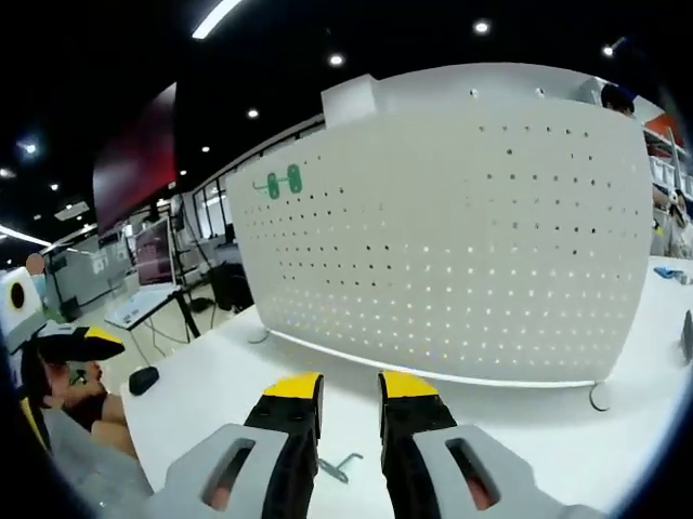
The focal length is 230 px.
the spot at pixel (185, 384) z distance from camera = 33.4 cm.
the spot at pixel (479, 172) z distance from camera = 19.1 cm.
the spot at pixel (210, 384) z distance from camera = 34.0 cm.
